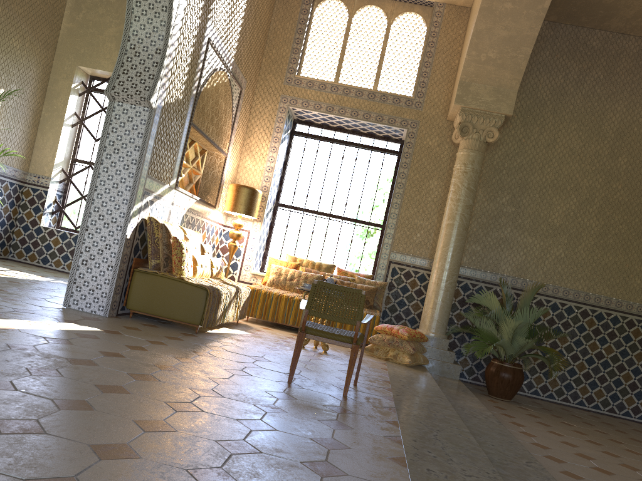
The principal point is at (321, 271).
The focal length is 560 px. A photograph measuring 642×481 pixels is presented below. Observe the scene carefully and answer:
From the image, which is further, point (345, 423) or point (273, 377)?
point (273, 377)

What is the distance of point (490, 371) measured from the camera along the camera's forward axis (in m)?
11.0

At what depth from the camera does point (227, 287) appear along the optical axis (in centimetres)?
946

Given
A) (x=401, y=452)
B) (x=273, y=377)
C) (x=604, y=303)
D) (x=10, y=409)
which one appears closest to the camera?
(x=10, y=409)

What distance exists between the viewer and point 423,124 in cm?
1267

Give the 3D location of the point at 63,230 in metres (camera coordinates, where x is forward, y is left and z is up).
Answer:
(13.49, 6.27, 0.99)

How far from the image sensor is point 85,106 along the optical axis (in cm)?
1405

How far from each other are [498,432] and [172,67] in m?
6.95

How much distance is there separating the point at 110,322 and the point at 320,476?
5104 millimetres

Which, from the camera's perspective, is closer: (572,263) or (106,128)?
(106,128)

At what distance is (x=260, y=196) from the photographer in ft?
39.7

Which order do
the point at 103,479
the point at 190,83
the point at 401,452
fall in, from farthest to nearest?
the point at 190,83, the point at 401,452, the point at 103,479

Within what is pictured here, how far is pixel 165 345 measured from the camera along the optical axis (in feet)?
22.6

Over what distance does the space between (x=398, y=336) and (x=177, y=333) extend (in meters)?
4.17

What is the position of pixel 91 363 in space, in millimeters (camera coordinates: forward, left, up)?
(5158, 2129, -856)

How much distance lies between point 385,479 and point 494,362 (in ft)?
25.8

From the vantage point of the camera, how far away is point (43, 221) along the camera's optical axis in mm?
13513

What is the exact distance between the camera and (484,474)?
14.5ft

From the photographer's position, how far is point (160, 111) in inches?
327

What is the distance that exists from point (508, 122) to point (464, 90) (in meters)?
1.65

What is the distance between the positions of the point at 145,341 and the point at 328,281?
3.58 meters

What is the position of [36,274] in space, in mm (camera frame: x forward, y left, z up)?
(11640, 5962, -66)
